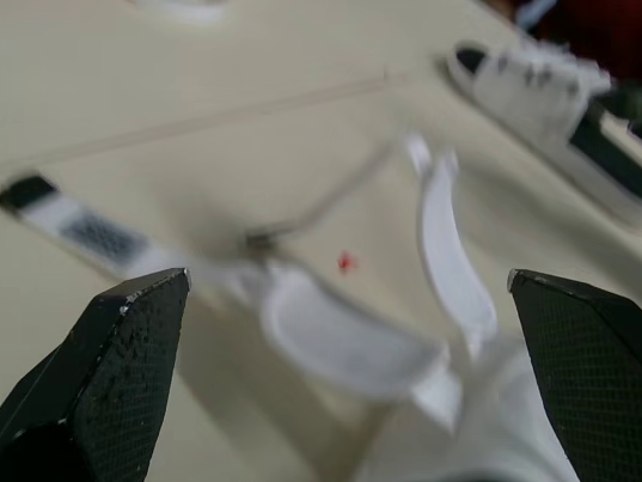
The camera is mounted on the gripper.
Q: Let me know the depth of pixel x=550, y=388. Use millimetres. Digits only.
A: 87
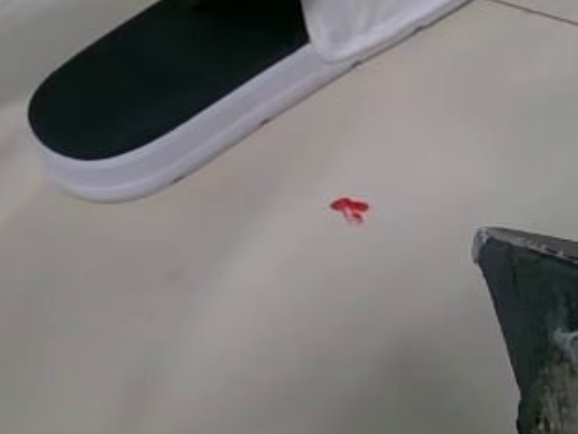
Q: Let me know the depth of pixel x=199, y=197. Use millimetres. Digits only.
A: 276
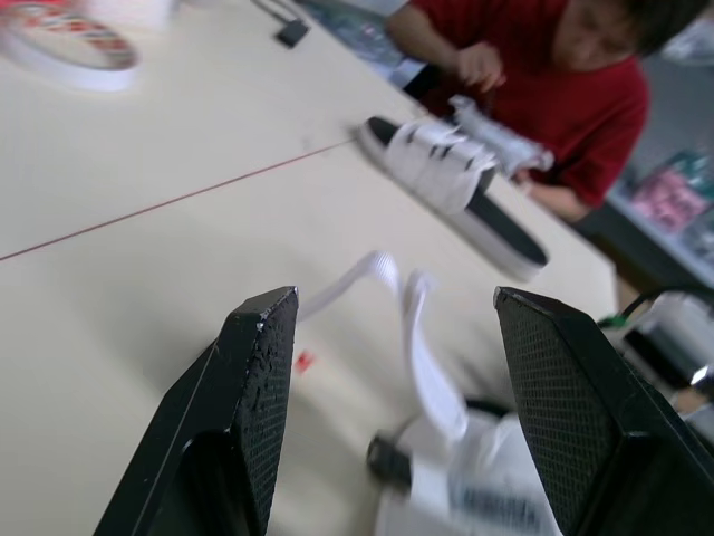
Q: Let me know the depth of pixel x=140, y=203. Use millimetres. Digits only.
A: 272
